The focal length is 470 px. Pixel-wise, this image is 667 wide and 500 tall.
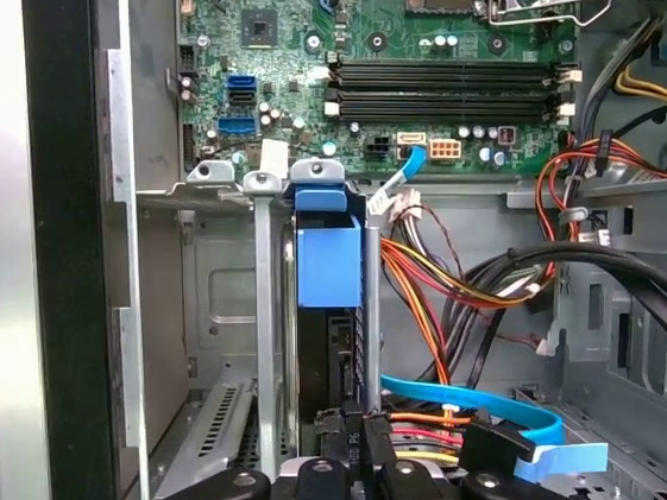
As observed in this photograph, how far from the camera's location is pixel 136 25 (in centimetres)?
21.5

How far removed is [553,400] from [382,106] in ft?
0.742

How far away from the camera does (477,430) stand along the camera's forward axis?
12.5 cm

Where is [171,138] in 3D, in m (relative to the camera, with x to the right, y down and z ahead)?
(-0.093, -0.064, 0.270)

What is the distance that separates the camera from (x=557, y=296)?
0.262 metres

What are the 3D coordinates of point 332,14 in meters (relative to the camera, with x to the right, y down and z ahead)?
(-0.001, -0.142, 0.286)

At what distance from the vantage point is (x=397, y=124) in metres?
0.292

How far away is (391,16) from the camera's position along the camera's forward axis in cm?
28.9

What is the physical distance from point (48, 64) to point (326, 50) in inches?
7.40

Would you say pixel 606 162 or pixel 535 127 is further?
pixel 535 127

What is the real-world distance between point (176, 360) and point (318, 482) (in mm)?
189

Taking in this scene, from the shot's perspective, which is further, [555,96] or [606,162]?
[555,96]

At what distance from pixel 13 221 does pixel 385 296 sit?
246mm

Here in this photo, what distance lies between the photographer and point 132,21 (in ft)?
0.686

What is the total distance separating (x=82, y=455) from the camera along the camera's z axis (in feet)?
0.444

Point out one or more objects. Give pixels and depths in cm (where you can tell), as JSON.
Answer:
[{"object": "disk", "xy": [329, 270], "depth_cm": 15.5}, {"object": "blue cable", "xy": [477, 400]}]

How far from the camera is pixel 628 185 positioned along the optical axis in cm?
24.3

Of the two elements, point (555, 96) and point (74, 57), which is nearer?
point (74, 57)
